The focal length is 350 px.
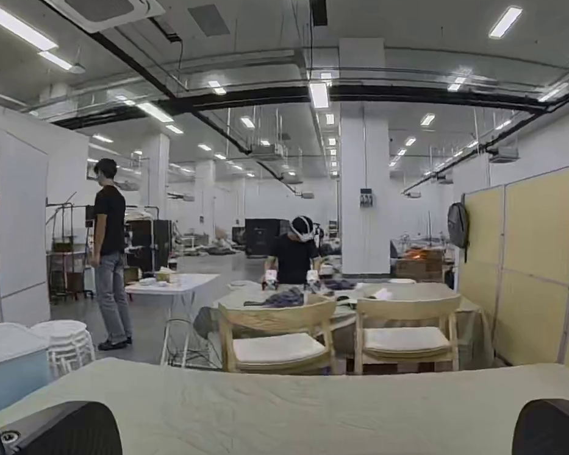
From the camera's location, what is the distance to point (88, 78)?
7907 millimetres

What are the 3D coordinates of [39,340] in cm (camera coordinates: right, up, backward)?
(-94.6, -41.9, -107.0)

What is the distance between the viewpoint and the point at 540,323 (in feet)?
5.507

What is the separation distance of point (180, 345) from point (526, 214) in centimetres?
262.4

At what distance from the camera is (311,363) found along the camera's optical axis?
1.599 metres

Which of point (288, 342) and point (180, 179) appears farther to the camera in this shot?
point (180, 179)

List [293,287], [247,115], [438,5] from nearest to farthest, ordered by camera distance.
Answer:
[293,287] < [438,5] < [247,115]

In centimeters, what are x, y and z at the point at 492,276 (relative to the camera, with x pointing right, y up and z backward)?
(171.0, -40.2, -249.3)

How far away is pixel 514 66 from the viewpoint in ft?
22.168

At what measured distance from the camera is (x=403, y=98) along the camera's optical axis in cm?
634.3

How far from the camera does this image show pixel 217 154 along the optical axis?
9.475m

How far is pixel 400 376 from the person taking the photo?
1192mm

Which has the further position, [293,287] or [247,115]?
[247,115]

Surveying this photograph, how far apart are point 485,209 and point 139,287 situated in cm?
280.6

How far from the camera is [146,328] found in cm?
371.6

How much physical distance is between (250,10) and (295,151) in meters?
4.101

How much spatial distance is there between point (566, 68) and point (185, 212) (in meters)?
10.984

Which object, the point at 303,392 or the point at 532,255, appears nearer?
the point at 303,392

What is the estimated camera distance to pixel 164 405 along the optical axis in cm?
99.7

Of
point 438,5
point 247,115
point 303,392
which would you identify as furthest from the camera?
point 247,115

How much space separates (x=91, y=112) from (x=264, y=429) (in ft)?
28.322

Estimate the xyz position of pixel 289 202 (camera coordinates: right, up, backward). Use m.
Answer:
(0.142, 0.665, -9.191)

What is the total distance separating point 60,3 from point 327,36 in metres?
5.786
